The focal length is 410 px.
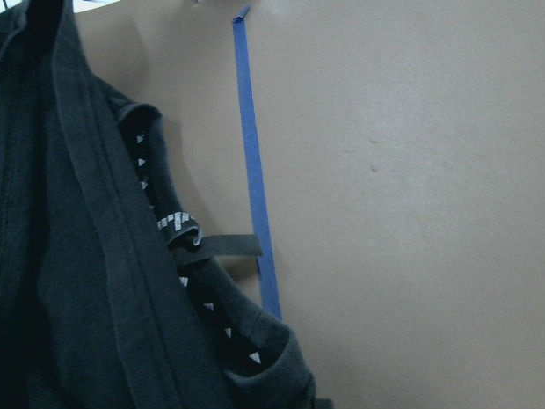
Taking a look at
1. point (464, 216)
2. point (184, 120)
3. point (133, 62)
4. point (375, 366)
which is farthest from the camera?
point (133, 62)

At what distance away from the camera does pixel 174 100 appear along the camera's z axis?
29.9 cm

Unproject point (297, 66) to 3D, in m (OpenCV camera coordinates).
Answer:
(0.018, -0.101, 0.296)

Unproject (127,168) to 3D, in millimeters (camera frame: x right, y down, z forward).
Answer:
(-76, -19, 213)

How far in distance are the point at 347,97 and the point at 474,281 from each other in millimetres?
142

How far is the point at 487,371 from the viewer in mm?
189

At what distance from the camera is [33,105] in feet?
0.797

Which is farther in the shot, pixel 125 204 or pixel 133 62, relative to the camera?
pixel 133 62

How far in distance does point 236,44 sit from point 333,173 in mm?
139

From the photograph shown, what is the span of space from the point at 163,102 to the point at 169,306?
6.91 inches

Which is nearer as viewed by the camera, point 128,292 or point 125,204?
point 128,292

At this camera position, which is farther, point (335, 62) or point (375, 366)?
point (335, 62)

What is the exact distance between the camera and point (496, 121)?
0.252 meters

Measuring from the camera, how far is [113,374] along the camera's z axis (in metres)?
0.181

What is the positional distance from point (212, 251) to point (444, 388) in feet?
0.432

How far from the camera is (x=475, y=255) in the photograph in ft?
0.711

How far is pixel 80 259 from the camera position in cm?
20.3

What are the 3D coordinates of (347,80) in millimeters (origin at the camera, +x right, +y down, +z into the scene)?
(53, -87, 284)

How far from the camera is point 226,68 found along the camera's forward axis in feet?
1.005

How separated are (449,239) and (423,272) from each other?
0.025 metres

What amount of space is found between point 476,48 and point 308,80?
0.118 meters

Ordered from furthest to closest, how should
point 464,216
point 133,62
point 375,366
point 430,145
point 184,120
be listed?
point 133,62
point 184,120
point 430,145
point 464,216
point 375,366

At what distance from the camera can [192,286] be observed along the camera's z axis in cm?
20.6
